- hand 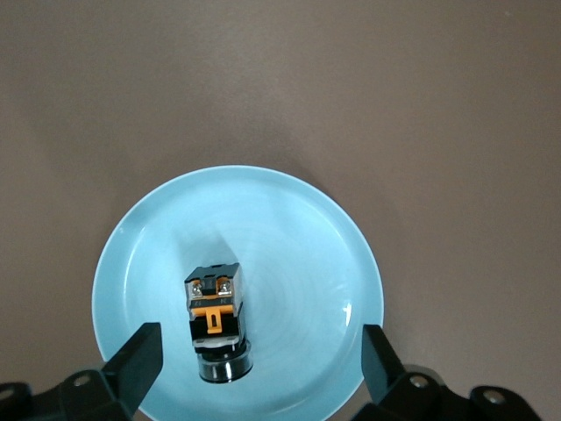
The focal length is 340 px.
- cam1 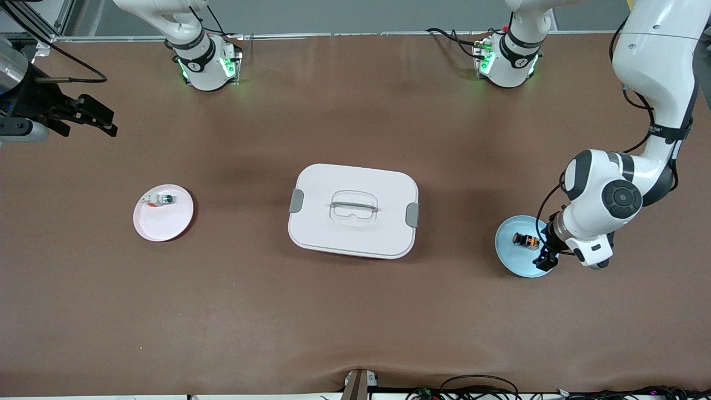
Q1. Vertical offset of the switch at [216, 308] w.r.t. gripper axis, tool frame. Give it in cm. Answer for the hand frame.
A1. up 0.4

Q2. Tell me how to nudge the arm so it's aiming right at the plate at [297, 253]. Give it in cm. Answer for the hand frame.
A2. right 2.0 and up 3.0

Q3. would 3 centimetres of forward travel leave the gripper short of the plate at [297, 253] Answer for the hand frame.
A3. Yes

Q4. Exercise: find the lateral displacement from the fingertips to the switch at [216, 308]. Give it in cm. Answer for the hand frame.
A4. left 2.9

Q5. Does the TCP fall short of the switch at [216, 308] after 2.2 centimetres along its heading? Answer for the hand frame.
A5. Yes

